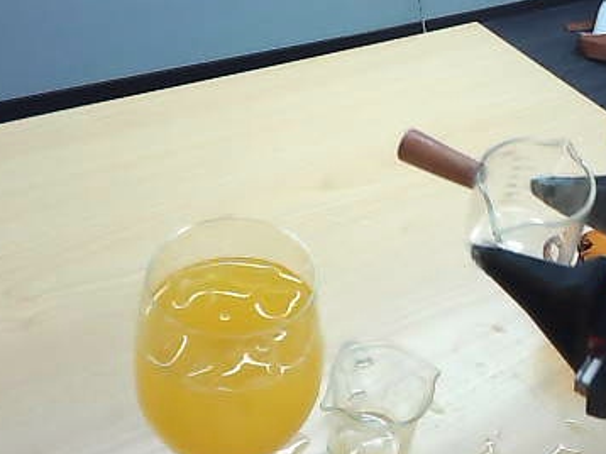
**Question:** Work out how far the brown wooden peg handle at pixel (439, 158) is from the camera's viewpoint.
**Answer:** about 39.2 centimetres

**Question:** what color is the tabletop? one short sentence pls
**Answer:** The tabletop is a pale, light wood color.

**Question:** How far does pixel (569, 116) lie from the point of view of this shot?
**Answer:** about 78.4 centimetres

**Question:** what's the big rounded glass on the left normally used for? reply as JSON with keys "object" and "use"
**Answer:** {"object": "rounded glass", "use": "holding drinks"}

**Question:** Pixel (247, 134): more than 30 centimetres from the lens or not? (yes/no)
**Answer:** yes

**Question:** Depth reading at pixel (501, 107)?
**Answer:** about 78.5 centimetres

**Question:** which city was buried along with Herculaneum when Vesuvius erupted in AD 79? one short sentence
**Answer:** Pompeii was buried in that eruption.

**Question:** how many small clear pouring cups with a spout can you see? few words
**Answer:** Two spouted cups.

